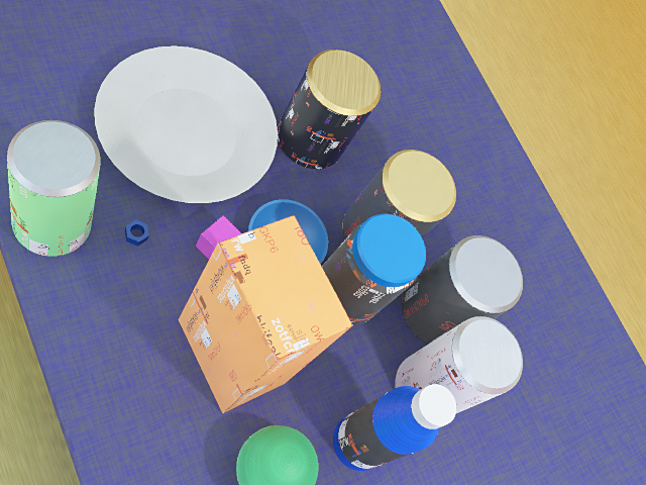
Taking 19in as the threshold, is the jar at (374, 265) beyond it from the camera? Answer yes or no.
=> yes
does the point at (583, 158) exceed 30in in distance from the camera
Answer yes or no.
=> yes
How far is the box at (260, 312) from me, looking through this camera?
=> about 20.0in
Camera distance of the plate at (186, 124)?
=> about 29.4in
